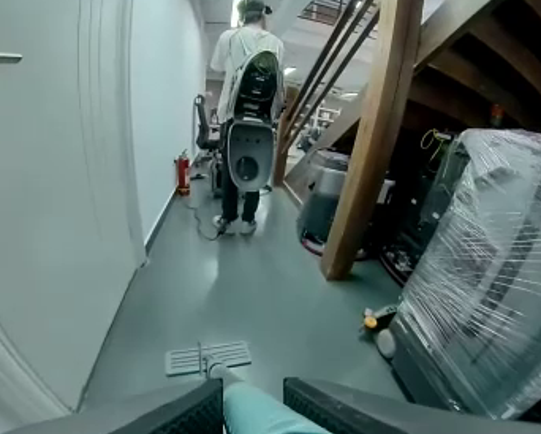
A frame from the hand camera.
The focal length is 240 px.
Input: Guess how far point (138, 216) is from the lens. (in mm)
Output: 1463
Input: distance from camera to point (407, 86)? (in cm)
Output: 126.0
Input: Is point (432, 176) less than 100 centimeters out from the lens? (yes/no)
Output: No
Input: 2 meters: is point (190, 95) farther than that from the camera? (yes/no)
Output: Yes
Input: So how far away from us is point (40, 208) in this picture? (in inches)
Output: 22.7
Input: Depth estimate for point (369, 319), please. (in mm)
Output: 1258
